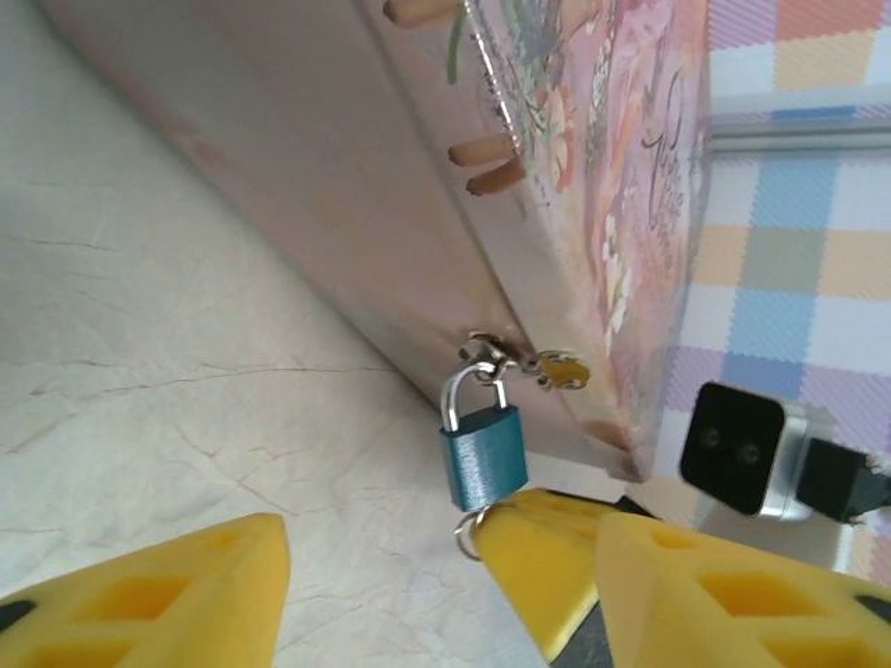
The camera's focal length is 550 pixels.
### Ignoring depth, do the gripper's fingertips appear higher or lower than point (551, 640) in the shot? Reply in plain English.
In the shot, the gripper's fingertips appear higher than point (551, 640).

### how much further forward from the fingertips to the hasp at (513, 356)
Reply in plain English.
The axial distance from the jaws to the hasp at (513, 356) is 2.8 in.

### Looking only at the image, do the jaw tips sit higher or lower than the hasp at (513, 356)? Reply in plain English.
In the image, the jaw tips appear lower than the hasp at (513, 356).

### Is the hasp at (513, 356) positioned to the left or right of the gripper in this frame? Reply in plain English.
With the gripper as reference, the hasp at (513, 356) sits to the right.

